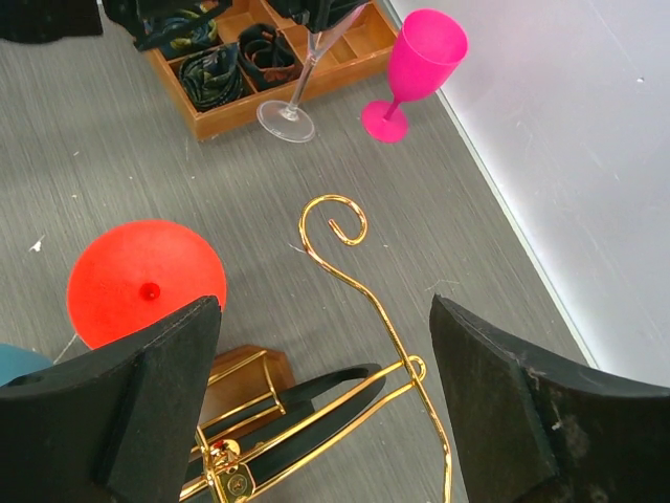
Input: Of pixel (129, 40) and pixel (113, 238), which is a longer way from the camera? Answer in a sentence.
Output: Pixel (129, 40) is further away.
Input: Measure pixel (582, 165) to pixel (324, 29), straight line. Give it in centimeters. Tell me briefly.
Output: Roughly 39.7 cm.
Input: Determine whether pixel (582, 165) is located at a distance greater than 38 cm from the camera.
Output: yep
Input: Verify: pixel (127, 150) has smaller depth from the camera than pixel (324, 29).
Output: nope
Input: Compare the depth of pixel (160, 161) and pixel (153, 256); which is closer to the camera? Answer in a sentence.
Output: Pixel (153, 256) is nearer the lens.
